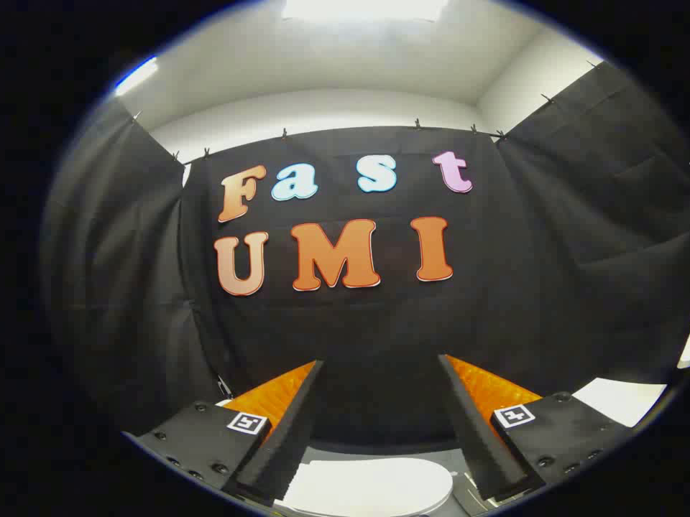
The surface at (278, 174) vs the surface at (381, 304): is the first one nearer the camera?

no

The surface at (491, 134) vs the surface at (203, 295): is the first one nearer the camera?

no

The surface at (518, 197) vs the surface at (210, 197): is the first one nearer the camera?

yes

